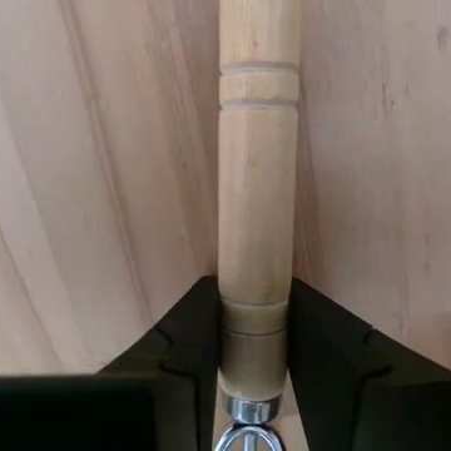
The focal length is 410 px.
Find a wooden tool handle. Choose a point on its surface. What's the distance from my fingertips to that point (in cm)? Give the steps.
Where the fingertips would meet: at (252, 300), depth ≈ 11.0 cm
Wooden tool handle: at (259, 23), depth ≈ 8.1 cm
Forward = object depth − fingertip depth = 8.1 − 11.0 = -2.9 cm
Right of the fingertips ≈ -0.1 cm
Down from the fingertips ≈ -6.0 cm
Straight-line distance = √(forward² + right² + down²) = √((-2.9)² + (-0.1)² + (-6.0)²) = 6.7 cm
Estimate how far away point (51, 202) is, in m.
0.104
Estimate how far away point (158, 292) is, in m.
0.111
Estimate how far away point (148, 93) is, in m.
0.096
